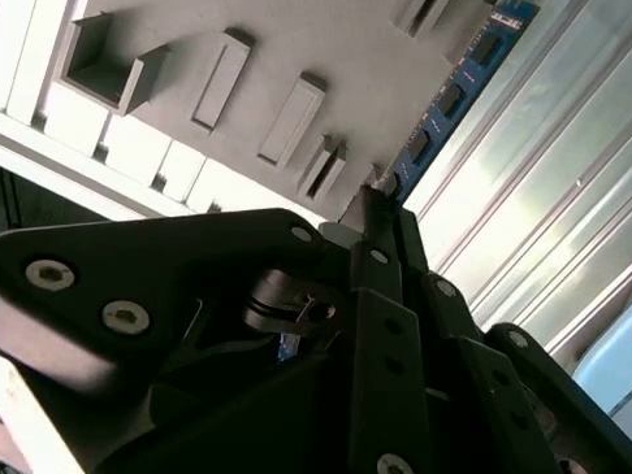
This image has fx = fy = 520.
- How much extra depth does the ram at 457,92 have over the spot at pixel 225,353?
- 5.7 centimetres.
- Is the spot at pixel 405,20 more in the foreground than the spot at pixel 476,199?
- Yep.
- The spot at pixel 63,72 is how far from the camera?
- 27.2 centimetres.
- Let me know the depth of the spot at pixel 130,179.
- 34.9 centimetres.
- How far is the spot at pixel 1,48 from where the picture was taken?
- 31.3 centimetres.
